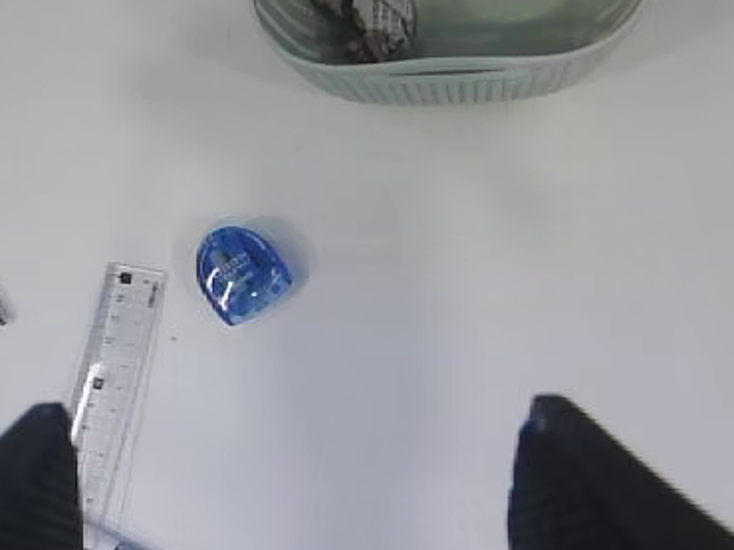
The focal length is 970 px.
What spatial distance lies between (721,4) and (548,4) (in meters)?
0.07

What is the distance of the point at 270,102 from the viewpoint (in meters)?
0.45

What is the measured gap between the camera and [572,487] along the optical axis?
0.325ft

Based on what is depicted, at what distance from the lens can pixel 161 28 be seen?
46.3 cm

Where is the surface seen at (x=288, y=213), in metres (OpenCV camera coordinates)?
(-0.036, -0.028, 0.443)

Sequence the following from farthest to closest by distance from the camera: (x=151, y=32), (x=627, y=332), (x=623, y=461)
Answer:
(x=151, y=32)
(x=627, y=332)
(x=623, y=461)

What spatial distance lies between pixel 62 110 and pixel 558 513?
41.1 cm

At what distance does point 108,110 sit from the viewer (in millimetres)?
461

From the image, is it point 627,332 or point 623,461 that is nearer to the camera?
point 623,461

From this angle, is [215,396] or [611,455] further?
[215,396]

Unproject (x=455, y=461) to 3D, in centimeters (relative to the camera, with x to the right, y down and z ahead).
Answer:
(3.7, 7.9, 42.1)

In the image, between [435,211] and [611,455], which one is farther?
[435,211]

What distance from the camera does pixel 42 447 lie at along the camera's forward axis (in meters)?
0.10

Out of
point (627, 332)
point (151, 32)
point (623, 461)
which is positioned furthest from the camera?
point (151, 32)

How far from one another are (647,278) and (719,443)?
0.232ft

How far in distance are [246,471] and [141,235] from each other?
119 mm

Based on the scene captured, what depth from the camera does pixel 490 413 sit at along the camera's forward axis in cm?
42.1

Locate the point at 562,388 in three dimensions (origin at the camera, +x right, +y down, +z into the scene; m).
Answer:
(0.081, 0.047, 0.419)

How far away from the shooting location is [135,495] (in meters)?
0.44

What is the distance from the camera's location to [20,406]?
0.45 meters

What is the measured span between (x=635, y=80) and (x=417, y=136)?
0.317 ft

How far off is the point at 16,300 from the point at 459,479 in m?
0.22

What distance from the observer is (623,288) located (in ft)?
1.38
